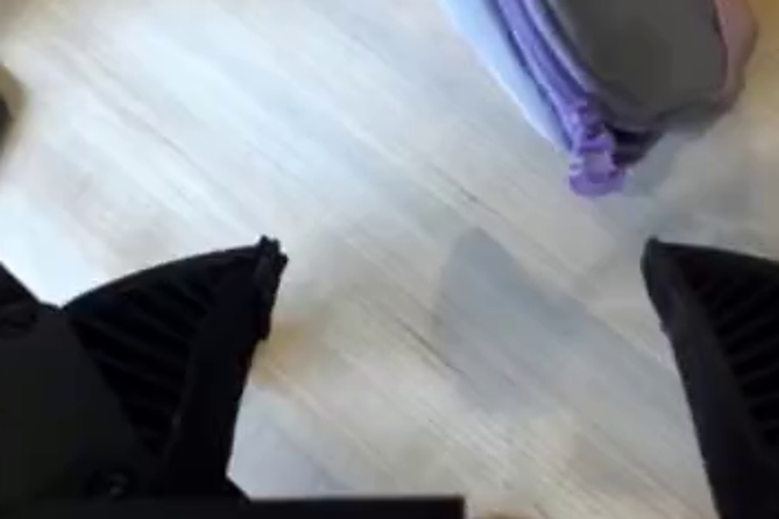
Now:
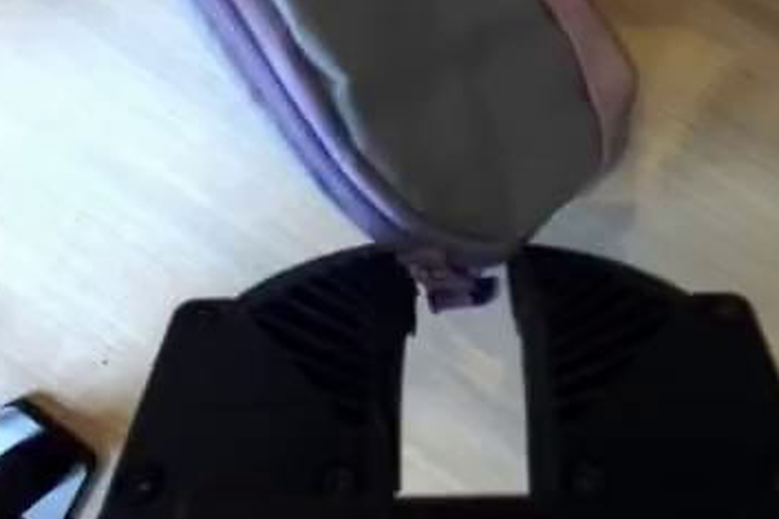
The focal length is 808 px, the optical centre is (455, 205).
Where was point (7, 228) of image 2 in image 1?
[187, 160]
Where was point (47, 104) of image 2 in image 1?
[242, 53]
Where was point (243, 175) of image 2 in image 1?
[403, 114]
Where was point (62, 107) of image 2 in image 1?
[255, 55]
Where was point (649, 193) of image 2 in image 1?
[762, 132]
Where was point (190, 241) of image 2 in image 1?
[347, 172]
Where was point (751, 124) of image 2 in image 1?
out of view
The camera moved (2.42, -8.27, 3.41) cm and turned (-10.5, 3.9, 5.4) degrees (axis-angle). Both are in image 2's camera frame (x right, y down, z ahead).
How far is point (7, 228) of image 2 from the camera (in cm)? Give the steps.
Match in image 1: (187, 160)
Lens distortion: small
Corrected for the turn = (187, 160) rotated by (10.5, -3.9, -5.4) degrees = (106, 35)
Parallax in y = 35 - 228 = -193 px
Pixels from centre = 35 - 205 = -170 px
Depth = (focal length × move down - pixels from centre × move ahead) / parallax = (808 × (-8.27) - (-170) × 3.41) / (-193) = (-6682.16 - (-579.7)) / (-193) = -6102.46 / (-193) = 31.6 cm
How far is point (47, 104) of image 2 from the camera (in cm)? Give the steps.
Match in image 1: (242, 53)
Lens distortion: small
Corrected for the turn = (242, 53) rotated by (10.5, -3.9, -5.4) degrees = (147, -87)
Parallax in y = -87 - 104 = -191 px
Pixels from centre = -87 - 205 = -292 px
Depth = (focal length × move down - pixels from centre × move ahead) / parallax = (808 × (-8.27) - (-292) × 3.41) / (-191) = (-6682.16 - (-995.72)) / (-191) = -5686.44 / (-191) = 29.8 cm
